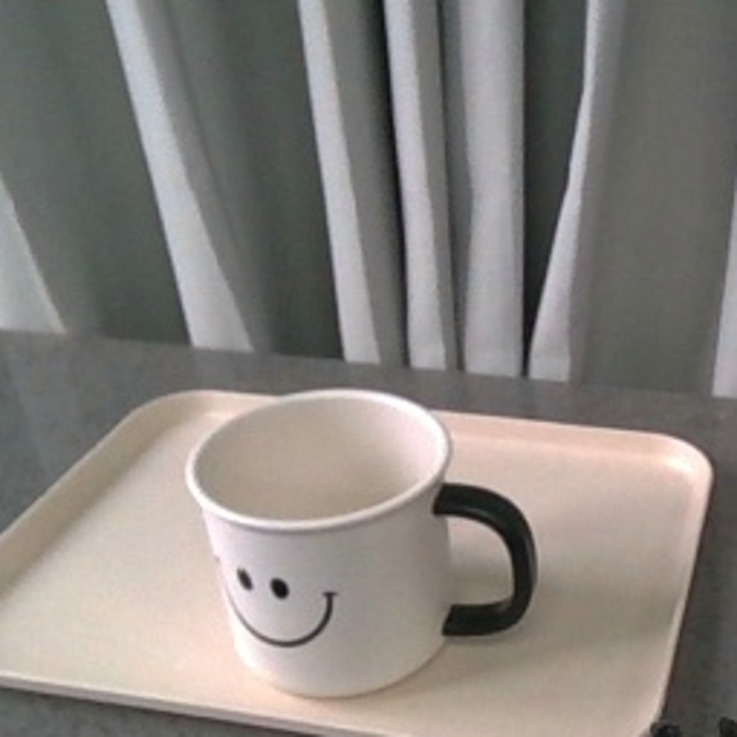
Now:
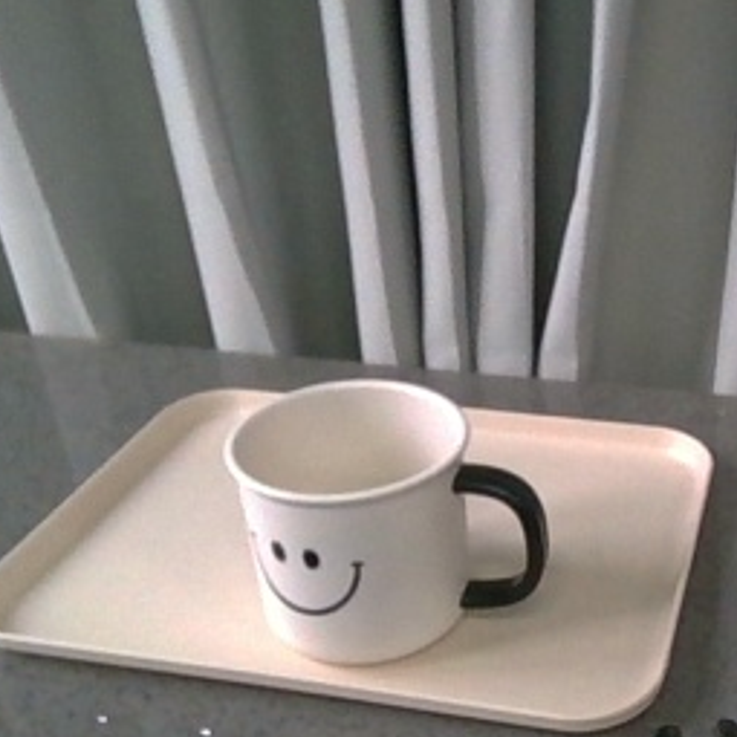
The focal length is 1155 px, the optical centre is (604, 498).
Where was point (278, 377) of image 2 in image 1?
[255, 376]
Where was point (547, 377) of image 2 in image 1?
[538, 377]
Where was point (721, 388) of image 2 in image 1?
[720, 390]
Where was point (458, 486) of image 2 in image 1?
[439, 509]
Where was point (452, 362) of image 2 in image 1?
[437, 361]
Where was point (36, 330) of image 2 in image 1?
[1, 324]
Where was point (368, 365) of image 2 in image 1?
[349, 363]
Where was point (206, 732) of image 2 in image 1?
out of view
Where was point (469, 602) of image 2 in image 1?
[452, 629]
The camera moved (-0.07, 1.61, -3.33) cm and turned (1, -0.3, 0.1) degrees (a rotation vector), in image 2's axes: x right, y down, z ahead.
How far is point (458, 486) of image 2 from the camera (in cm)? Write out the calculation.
Match in image 1: (439, 509)
Lens distortion: small
With the camera's turn undone = (439, 509) rotated by (-1, 0.3, -0.1) degrees = (445, 529)
Shift in y = 529 - 486 = 43 px
Pixels from centre = 529 - 498 = 31 px
Depth = (focal length * move down - pixels from centre * move ahead) / shift = (1155 * 1.61 - 31 * (-3.33)) / 43 = (1859.55 - (-103.23)) / 43 = 1962.78 / 43 = 45.6 cm
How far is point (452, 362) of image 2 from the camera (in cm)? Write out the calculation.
Match in image 1: (437, 361)
Lens distortion: small
With the camera's turn undone = (437, 361) rotated by (-1, 0.3, -0.1) degrees = (443, 382)
Shift in y = 382 - 362 = 20 px
Pixels from centre = 382 - 498 = -116 px
Depth = (focal length * move down - pixels from centre * move ahead) / shift = (1155 * 1.61 - (-116) * (-3.33)) / 20 = (1859.55 - 386.28) / 20 = 1473.27 / 20 = 73.7 cm
